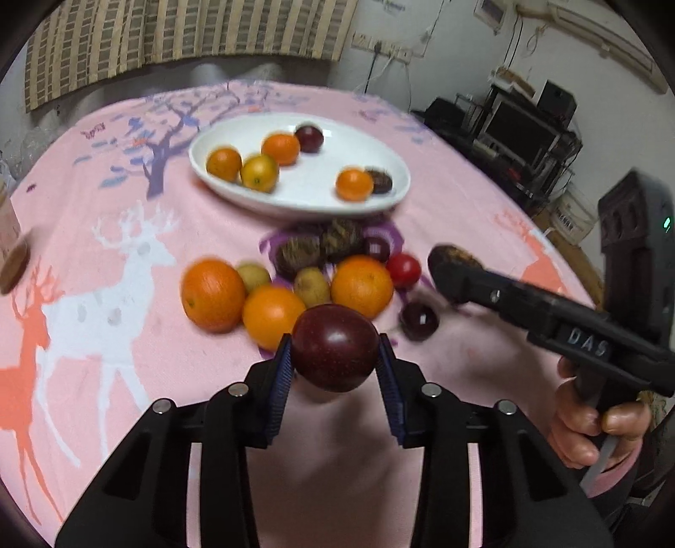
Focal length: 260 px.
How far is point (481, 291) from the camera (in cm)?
12.0
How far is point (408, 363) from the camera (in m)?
0.09
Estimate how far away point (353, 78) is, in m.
0.97
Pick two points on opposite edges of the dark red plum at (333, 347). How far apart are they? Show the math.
Physical span ≈ 3.6 cm
Edges: (320, 389), (347, 308)
Apparent span = √((347 - 320)² + (389 - 308)²) = 85 px
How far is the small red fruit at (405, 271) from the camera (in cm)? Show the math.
Physical span ≈ 2.9 cm
Edges: (397, 253), (412, 287)
Apparent span = √((412 - 397)² + (287 - 253)²) = 37 px
Depth = focal length × physical span / apparent span = 260 × 2.9 / 37 = 20.4 cm
